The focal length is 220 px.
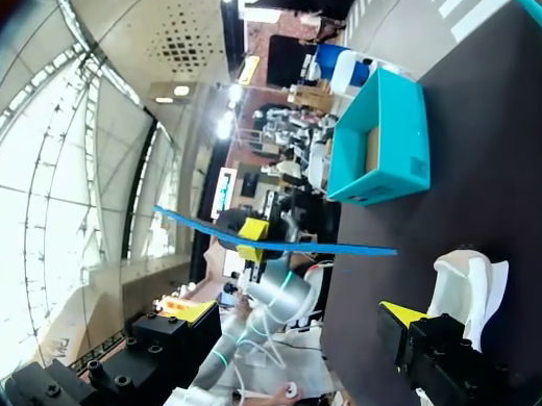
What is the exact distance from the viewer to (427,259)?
0.352 meters

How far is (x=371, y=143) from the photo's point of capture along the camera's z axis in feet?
2.370

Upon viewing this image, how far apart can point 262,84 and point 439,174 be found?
21.424ft

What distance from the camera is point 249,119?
20.824ft

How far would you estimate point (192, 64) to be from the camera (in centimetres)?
513.8

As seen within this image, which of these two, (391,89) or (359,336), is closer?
(391,89)

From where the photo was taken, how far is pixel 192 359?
0.235 feet

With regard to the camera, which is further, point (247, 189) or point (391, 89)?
point (247, 189)

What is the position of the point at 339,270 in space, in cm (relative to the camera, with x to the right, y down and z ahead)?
(28.5, 28.2, 86.2)

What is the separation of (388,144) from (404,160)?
50mm

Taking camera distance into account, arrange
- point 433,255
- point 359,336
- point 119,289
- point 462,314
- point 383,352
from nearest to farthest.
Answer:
point 462,314 < point 433,255 < point 383,352 < point 359,336 < point 119,289

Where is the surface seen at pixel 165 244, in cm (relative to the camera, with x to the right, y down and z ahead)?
(-349.2, 124.4, 650.7)

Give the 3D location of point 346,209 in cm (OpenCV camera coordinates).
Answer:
(32.4, 2.6, 90.6)

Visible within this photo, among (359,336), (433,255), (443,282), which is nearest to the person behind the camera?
(443,282)

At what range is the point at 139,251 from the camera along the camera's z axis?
5.448 metres

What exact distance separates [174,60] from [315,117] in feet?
14.265

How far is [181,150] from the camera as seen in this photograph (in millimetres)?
6470

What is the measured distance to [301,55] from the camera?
530.4 centimetres

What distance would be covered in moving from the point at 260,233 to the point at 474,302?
271mm

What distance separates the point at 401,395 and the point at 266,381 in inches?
27.95

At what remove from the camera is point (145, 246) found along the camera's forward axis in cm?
574.0

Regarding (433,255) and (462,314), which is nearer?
(462,314)

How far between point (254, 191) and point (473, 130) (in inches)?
261.94
